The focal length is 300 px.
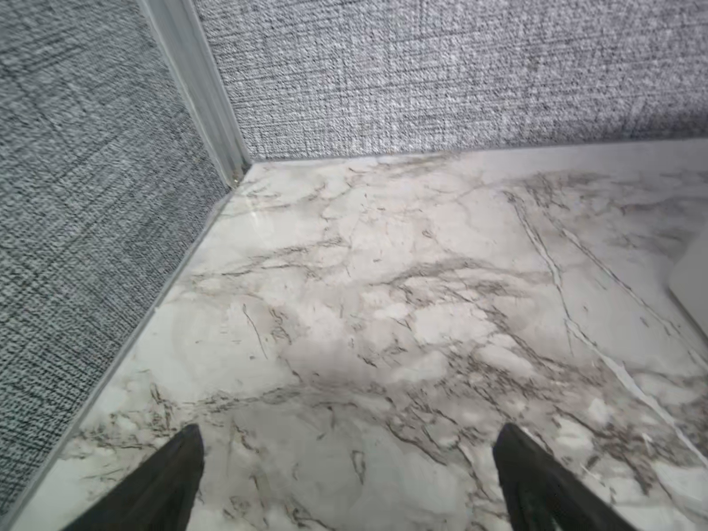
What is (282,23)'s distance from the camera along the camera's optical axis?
1.211 feet

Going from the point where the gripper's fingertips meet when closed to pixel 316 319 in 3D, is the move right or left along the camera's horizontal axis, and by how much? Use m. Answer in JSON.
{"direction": "left", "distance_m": 0.028}

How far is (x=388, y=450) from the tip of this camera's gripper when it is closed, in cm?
10.2

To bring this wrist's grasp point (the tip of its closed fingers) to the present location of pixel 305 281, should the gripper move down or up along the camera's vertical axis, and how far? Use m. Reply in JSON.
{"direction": "up", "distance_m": 0.038}

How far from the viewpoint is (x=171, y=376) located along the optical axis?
22.8 centimetres

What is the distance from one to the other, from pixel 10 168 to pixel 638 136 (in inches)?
25.81

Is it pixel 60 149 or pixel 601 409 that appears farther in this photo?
pixel 60 149

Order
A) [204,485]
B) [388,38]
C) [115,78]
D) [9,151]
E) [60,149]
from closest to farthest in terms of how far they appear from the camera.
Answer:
[204,485], [9,151], [60,149], [115,78], [388,38]

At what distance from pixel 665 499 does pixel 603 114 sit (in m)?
0.40

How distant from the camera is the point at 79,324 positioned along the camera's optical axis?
0.28m

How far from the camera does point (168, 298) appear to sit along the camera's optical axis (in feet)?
0.93

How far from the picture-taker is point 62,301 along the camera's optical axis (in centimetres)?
26.4

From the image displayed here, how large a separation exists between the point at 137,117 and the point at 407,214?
0.33m

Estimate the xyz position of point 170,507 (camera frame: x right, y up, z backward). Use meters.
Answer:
(-0.050, -0.061, -0.078)

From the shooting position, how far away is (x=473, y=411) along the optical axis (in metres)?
0.19

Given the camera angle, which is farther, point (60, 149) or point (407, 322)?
point (60, 149)

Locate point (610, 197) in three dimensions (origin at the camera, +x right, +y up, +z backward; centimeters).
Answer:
(24.9, 6.2, -29.7)

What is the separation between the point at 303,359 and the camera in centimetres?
22.3

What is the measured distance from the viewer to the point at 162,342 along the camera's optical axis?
0.25m

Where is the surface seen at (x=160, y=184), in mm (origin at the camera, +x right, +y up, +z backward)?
(-245, 95, -369)

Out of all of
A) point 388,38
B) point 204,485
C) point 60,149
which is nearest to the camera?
point 204,485

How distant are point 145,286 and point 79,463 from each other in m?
0.19

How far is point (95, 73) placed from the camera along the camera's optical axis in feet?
0.96

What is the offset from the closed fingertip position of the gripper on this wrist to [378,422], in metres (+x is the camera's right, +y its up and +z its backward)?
(0.019, -0.041, -0.096)

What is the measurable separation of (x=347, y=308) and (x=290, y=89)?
32.6 cm

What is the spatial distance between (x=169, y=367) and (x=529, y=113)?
48.3 cm

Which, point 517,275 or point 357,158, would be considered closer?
point 517,275
